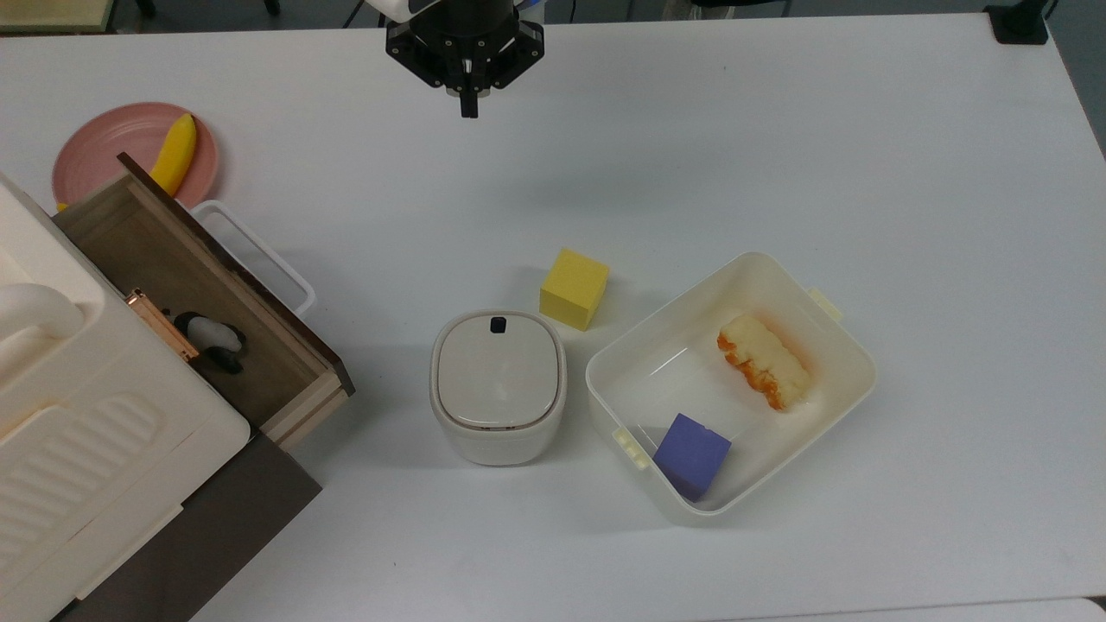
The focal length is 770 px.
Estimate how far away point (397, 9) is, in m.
0.475
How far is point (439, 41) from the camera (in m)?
0.598
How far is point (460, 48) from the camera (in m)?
0.606
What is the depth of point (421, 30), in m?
0.586
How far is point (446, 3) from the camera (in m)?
0.530
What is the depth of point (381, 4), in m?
0.477
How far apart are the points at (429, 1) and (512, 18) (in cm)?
10.9
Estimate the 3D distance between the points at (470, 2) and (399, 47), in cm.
9.6
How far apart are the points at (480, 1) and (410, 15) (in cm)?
6.5
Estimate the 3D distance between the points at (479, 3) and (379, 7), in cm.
8.1
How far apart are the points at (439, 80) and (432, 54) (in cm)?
2.2
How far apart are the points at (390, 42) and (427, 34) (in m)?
0.031
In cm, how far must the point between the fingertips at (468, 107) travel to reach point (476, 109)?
1.2
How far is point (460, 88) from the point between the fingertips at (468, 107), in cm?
4.4
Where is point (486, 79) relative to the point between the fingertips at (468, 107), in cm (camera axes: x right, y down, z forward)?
2.0, -1.2, -4.5
